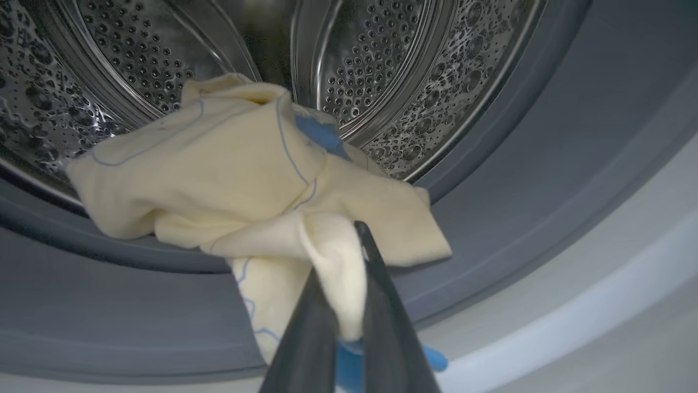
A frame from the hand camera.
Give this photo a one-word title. Laundry
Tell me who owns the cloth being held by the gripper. The photo can't tell me who owns the cloth.
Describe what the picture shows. A dark gripper holds a cream-colored fabric item with blue line markings at the opening of a washing machine or dryer with a shiny metal drum.
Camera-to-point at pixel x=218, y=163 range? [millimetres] 135 mm.
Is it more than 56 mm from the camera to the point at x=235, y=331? Yes.
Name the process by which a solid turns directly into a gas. Sublimation
